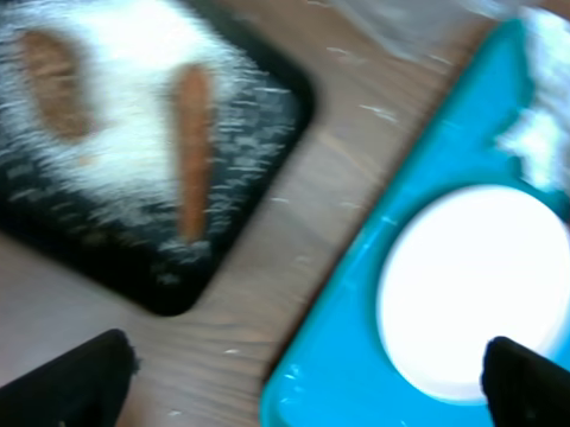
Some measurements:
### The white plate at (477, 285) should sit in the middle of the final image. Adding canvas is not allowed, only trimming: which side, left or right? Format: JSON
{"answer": "left"}

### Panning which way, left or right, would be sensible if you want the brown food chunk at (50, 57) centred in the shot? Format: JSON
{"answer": "left"}

